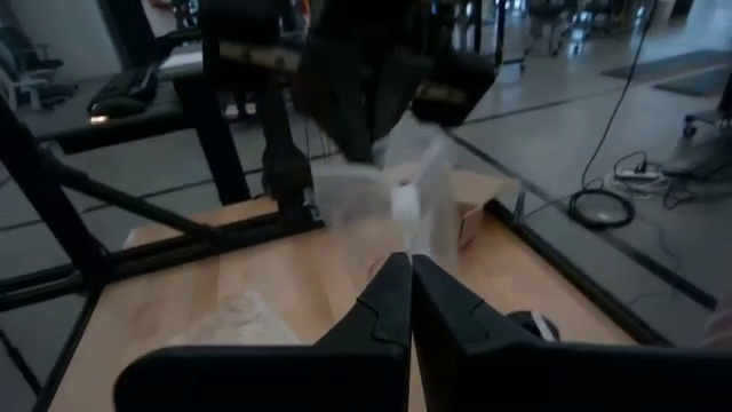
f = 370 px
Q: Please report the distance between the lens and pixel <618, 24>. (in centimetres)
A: 496
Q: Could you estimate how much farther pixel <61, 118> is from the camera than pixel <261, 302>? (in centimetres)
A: 35
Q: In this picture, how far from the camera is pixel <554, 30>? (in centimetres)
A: 482
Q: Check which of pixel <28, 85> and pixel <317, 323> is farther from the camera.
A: pixel <28, 85>
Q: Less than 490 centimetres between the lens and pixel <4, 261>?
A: Yes.
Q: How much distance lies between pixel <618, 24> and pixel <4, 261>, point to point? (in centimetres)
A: 671
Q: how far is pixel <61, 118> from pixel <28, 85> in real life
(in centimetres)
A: 328
